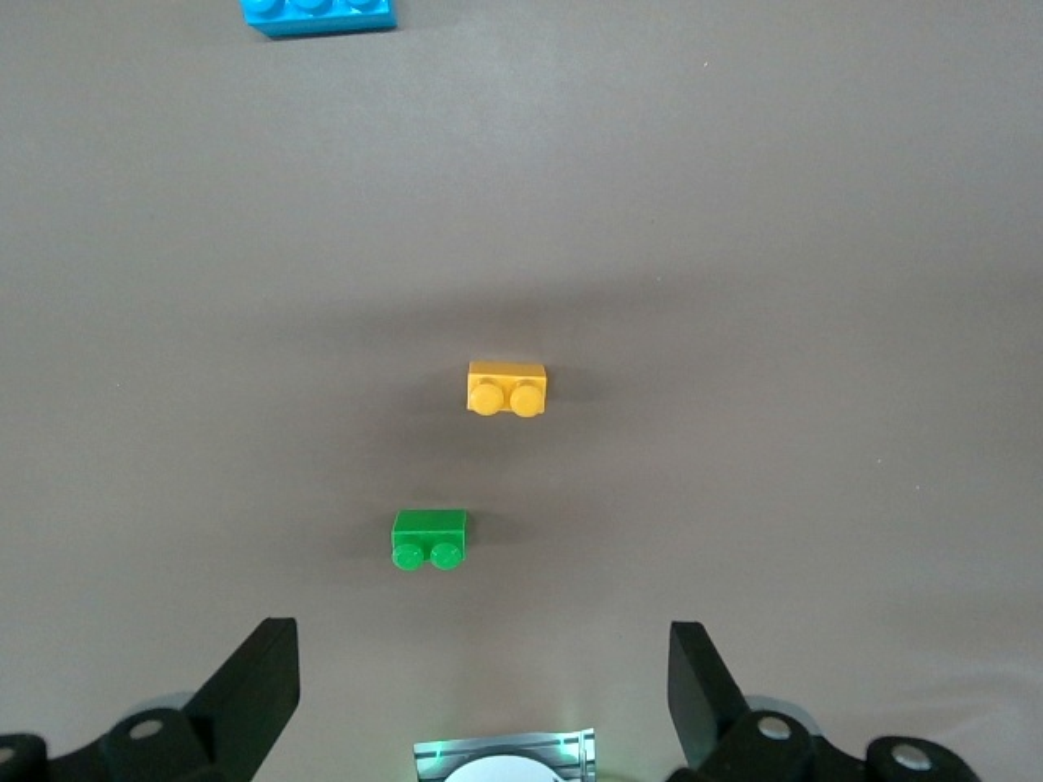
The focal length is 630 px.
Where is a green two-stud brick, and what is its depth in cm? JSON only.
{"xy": [426, 536], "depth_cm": 54.6}
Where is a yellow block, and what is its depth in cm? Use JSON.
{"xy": [501, 386], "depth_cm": 50.0}
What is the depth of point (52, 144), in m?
0.462
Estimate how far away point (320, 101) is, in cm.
46.3
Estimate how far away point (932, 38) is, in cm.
47.1
